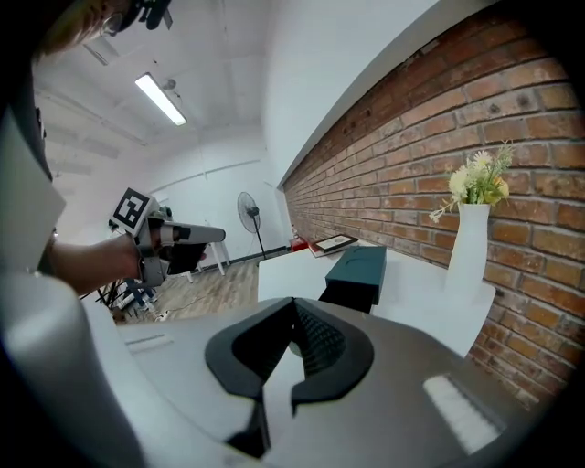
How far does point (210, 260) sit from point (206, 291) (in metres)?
1.038

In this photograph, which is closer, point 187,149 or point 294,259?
point 294,259

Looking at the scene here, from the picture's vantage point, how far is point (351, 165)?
0.697 m

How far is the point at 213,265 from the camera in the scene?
2860mm

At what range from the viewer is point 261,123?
260.4cm

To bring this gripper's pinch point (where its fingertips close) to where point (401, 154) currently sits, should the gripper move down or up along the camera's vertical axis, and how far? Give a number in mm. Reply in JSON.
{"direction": "up", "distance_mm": 330}

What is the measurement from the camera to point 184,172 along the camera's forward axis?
245.4 centimetres

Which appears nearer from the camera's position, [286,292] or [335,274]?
[335,274]

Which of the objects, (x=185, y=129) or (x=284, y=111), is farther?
(x=185, y=129)

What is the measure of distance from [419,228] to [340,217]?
22.58 inches

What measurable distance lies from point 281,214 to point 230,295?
6.295ft

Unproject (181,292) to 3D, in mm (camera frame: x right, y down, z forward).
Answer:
(-2082, 1133, 1966)

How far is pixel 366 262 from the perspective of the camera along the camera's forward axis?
401 millimetres

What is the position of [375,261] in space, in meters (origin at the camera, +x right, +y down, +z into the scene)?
(0.249, 0.100, 0.391)

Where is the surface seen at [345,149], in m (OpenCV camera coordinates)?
(0.284, -0.464, 0.704)

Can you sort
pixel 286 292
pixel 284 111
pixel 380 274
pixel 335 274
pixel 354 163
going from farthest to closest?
pixel 284 111 → pixel 354 163 → pixel 286 292 → pixel 335 274 → pixel 380 274

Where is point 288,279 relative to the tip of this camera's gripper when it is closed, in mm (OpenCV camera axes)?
(-22, 147, 433)

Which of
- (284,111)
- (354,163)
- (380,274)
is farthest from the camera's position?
(284,111)

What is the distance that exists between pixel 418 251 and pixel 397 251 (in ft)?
0.352

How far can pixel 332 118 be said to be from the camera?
57.5cm

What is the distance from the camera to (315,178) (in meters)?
1.201

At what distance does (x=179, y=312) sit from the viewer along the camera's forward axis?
140.2 centimetres

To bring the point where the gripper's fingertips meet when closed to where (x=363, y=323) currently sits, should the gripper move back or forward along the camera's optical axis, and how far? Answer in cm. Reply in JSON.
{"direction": "back", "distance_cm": 4.2}

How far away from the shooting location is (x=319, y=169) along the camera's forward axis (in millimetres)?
1084

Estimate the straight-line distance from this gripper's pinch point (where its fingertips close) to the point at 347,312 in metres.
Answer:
0.049

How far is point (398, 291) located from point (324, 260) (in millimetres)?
358

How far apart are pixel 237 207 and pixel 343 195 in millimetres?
2570
